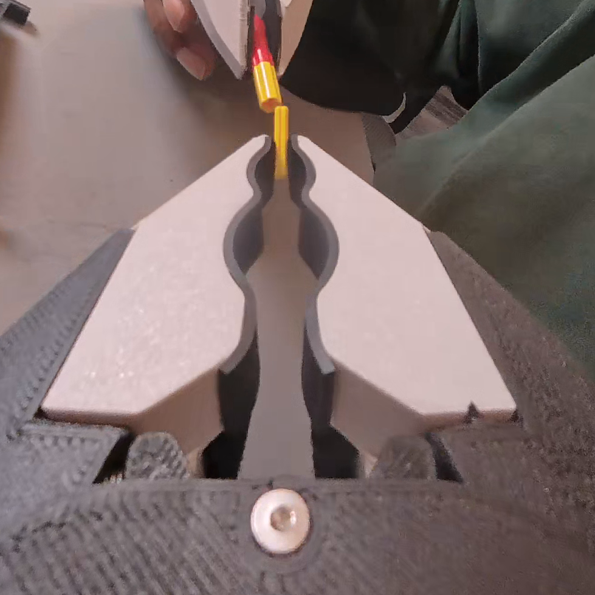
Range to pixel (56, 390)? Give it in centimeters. 7.1 cm
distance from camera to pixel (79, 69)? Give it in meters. 0.211 m
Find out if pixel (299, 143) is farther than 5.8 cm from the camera yes
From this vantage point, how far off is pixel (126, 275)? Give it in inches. 3.4 in
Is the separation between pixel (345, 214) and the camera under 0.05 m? no
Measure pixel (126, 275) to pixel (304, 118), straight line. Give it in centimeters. 26.5 cm
